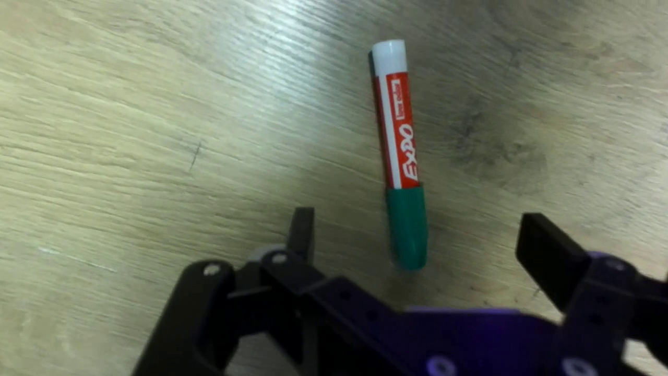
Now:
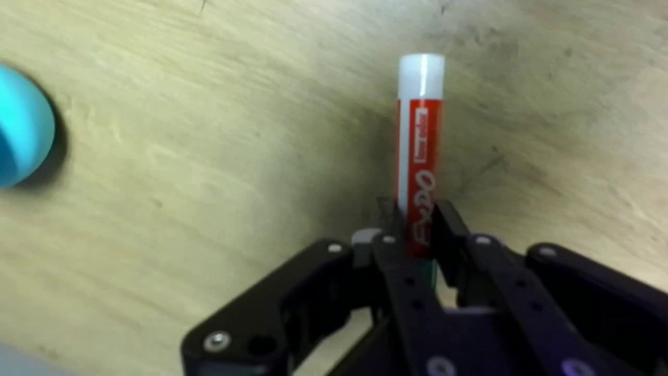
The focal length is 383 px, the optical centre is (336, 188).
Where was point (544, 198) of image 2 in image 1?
hidden
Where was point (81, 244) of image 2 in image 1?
out of view
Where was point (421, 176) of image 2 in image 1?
moved
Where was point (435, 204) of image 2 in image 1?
on the gripper
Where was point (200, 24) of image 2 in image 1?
[191, 183]
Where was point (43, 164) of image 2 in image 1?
out of view
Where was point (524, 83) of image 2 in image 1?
[558, 193]
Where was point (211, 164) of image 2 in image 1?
hidden
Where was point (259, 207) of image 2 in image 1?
out of view
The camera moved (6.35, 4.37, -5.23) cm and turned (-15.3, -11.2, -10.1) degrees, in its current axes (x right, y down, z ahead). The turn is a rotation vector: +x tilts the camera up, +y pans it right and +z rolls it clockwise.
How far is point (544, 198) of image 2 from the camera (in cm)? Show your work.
In image 1: hidden, so can't triangulate
Estimated depth ~ 30.0 cm
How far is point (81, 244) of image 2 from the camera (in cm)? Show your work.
In image 1: out of view, so can't triangulate
Estimated depth ~ 35.6 cm
